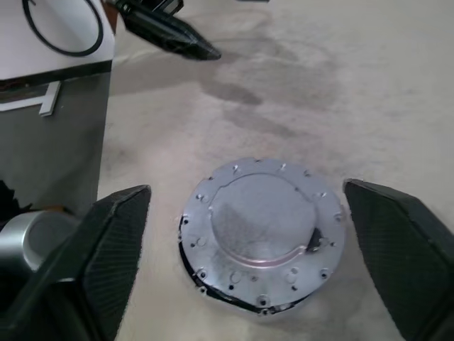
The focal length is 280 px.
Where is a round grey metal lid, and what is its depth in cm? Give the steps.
Position in the image: (262, 234)
Endpoints: (187, 205), (339, 256)
Apparent size = sqrt((339 - 187)^2 + (256 - 205)^2) = 160 px
Physical size ≈ 8.2 cm
Distance = focal length * physical size / apparent size = 280 * 8.2 / 160 = 14.3 cm
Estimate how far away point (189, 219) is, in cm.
14.9
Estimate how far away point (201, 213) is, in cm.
15.0
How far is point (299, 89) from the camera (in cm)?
27.7
